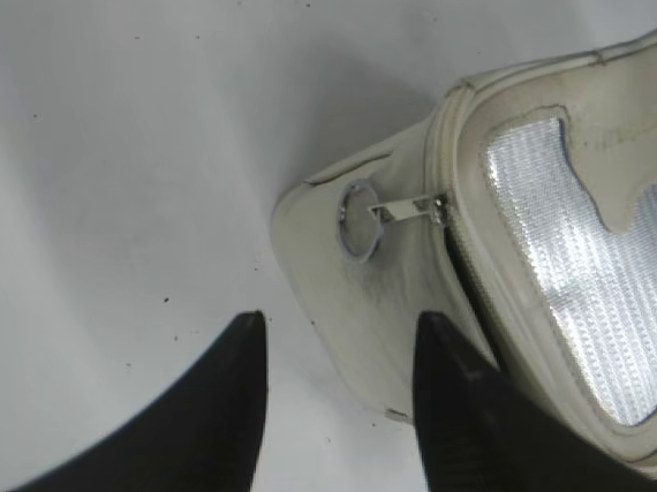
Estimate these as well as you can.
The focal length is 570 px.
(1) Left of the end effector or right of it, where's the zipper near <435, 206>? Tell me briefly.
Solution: Should be right.
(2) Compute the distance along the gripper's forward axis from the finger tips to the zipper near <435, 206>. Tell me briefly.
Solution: Roughly 5.6cm.
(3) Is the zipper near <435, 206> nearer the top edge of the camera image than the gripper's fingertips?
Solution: Yes.
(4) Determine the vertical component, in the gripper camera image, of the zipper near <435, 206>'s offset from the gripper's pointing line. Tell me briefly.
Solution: Move 1.3cm up.
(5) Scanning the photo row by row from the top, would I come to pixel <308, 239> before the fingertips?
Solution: Yes.
